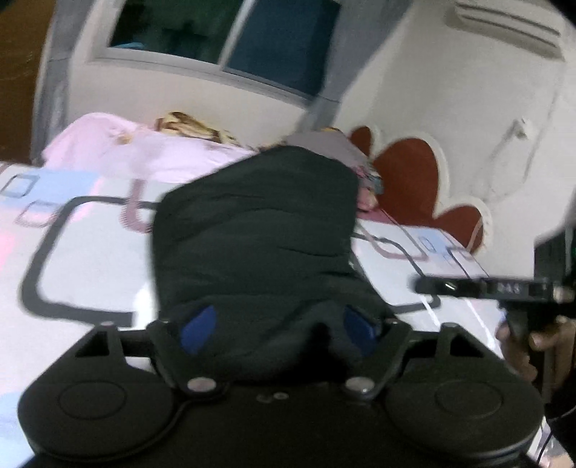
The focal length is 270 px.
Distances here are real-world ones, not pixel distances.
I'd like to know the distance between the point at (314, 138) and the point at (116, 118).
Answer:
1.28 m
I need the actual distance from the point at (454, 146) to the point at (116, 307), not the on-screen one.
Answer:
1.78 m
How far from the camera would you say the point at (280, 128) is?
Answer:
1.87 m
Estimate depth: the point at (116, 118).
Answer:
0.83 m
